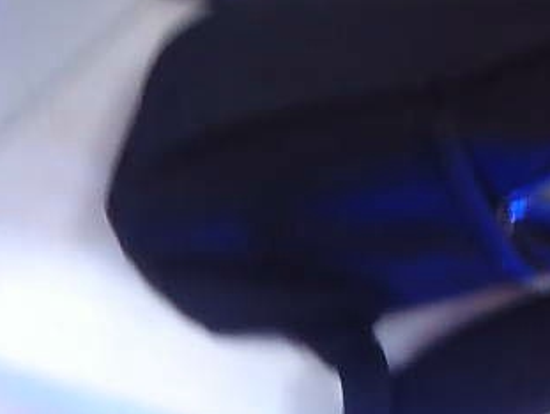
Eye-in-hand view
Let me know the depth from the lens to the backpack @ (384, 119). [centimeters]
Depth: 38.0 centimeters.
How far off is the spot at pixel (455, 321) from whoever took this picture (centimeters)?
Close to 41.1 centimeters.
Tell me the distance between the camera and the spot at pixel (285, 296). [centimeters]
Roughly 39.5 centimeters.
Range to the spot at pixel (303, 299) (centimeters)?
It's about 39.4 centimeters away.
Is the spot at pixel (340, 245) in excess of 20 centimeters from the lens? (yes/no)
yes
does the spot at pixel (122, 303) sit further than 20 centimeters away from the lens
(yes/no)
yes
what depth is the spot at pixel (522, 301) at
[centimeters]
Maybe 41.5 centimeters.
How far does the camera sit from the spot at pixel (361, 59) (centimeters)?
That's 40.8 centimeters.
